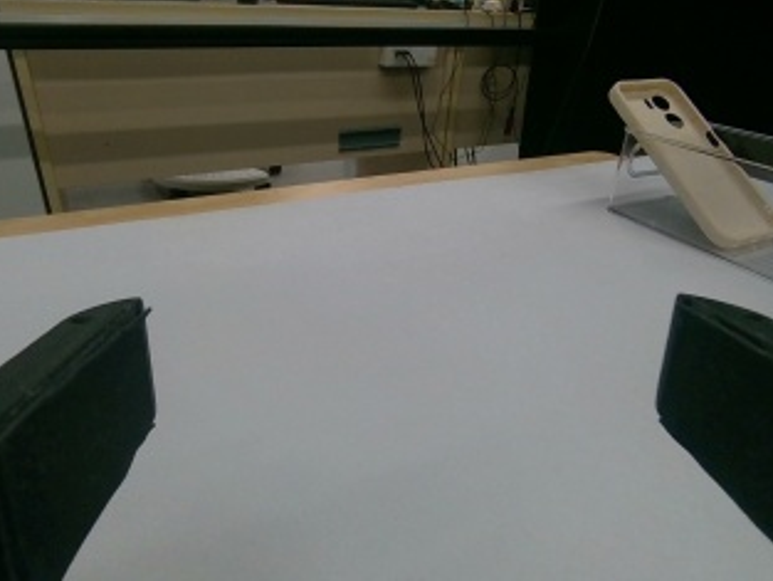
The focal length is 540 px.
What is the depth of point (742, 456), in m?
0.078
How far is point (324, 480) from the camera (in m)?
0.204
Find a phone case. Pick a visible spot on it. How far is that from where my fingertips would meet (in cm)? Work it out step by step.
Where the fingertips would meet: at (397, 315), depth ≈ 11.2 cm
Phone case: at (732, 211), depth ≈ 42.0 cm
Forward = object depth - fingertip depth = 42.0 - 11.2 = 30.8 cm
Right of the fingertips ≈ 29.5 cm
Down from the fingertips ≈ -6.4 cm
Distance = √(forward² + right² + down²) = √(30.8² + 29.5² + (-6.4)²) = 43.1 cm
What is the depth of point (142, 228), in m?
0.405
